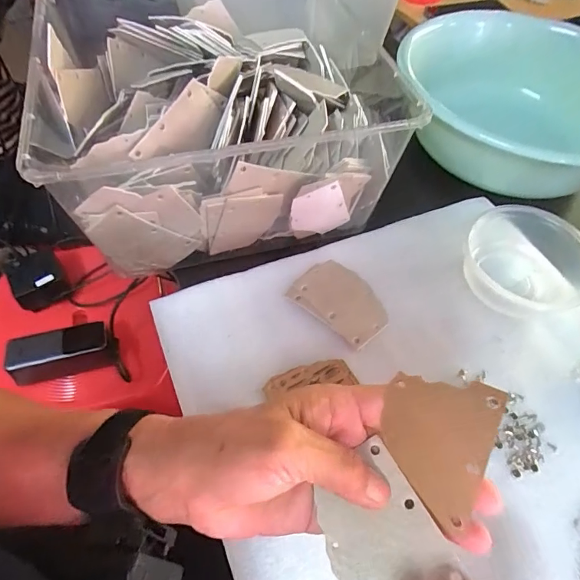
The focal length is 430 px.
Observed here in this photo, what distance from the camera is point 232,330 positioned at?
0.374m

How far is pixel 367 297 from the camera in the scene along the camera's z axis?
386mm

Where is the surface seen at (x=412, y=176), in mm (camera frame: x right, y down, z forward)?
(145, -135, 505)

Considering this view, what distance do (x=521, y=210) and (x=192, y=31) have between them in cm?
36.8

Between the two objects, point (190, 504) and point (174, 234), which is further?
point (174, 234)

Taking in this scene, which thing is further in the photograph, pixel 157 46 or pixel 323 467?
pixel 157 46

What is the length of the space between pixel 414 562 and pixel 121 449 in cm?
15.7

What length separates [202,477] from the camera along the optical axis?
20.7 cm

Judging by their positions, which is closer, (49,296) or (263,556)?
(263,556)

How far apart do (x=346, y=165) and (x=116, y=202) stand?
19.0 cm

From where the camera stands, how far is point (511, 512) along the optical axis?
0.298 meters

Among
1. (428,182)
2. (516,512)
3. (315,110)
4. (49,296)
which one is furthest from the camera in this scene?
(49,296)

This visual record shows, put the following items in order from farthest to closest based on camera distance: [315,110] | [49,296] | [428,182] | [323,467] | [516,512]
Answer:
[49,296], [428,182], [315,110], [516,512], [323,467]

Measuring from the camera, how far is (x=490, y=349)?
0.370 metres

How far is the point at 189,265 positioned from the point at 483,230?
0.287 m

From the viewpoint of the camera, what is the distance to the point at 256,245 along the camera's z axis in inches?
16.98

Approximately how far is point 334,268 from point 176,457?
0.781 ft

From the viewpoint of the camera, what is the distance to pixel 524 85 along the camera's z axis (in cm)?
56.3

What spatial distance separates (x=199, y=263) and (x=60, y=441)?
0.711ft

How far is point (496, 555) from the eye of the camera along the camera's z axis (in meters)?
0.288

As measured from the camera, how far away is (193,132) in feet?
1.294

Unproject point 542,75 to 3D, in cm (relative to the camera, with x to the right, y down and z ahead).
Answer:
(33.0, -28.1, 55.0)

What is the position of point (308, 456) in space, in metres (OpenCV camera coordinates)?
(0.008, 0.077, 0.201)
